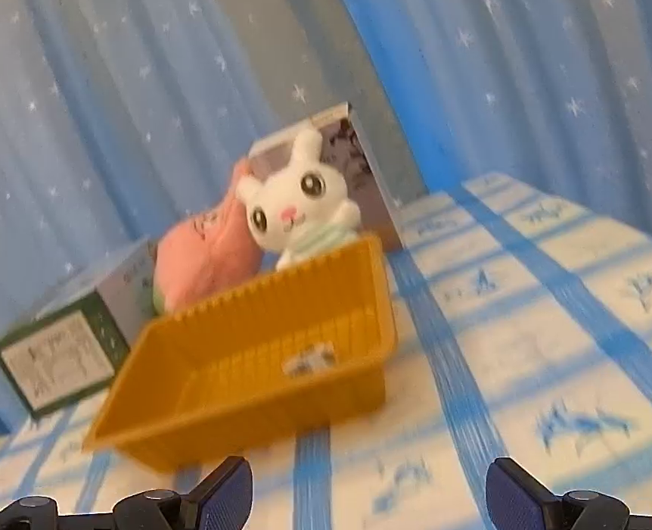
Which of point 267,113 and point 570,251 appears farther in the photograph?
point 267,113

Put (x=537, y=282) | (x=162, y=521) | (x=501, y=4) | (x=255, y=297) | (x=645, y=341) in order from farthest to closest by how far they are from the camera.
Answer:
(x=501, y=4)
(x=255, y=297)
(x=537, y=282)
(x=645, y=341)
(x=162, y=521)

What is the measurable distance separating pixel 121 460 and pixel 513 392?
375 millimetres

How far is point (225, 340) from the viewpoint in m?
0.588

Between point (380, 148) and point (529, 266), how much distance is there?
41.1 cm

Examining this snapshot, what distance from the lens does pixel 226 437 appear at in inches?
16.61

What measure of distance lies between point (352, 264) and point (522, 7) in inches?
19.91

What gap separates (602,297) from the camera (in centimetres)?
41.9

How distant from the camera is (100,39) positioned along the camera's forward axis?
0.877 m

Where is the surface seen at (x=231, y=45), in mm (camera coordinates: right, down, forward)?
(-149, -344, 831)

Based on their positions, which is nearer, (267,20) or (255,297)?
(255,297)

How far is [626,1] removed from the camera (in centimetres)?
67.0

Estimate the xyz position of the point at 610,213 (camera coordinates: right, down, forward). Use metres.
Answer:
(0.458, -0.094, 0.839)

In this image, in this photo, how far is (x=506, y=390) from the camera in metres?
0.372

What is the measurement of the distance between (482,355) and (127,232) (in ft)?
2.650

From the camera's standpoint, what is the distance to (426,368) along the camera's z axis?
441 mm

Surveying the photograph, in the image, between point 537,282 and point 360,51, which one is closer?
point 537,282

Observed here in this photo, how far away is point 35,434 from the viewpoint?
660 mm

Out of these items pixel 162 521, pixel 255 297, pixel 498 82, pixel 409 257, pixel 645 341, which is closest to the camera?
pixel 162 521

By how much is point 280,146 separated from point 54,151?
21.65 inches

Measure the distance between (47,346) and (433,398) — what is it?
20.49 inches

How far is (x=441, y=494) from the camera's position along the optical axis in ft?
1.016

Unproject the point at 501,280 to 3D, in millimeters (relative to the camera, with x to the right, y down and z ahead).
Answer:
(164, 13, 513)
